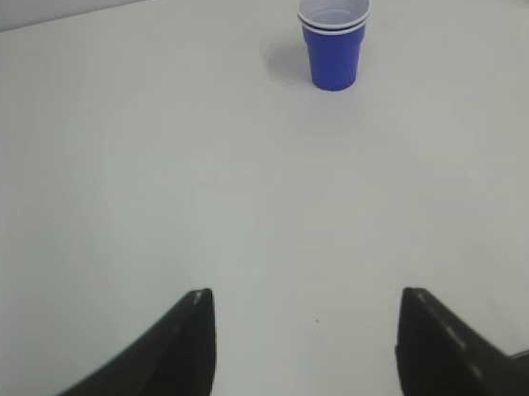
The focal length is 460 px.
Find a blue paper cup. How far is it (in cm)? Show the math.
Location: (333, 37)
Edges: (304, 40), (362, 40)
Size in pixels = 362 − 304 = 58 px
True size ≈ 5.8 cm
Distance = focal length × true size ÷ size in pixels = 460 × 5.8 ÷ 58 = 46.0 cm
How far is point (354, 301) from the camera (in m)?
0.36
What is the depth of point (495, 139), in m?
0.45
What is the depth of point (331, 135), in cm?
46.9
